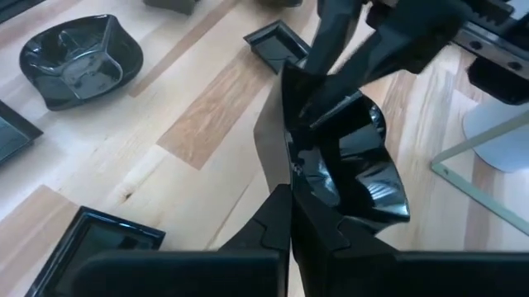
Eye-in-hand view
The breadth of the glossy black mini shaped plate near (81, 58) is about 0.09 m.
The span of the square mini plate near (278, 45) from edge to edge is 0.06 m.
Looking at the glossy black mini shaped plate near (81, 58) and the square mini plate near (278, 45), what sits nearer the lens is the glossy black mini shaped plate.
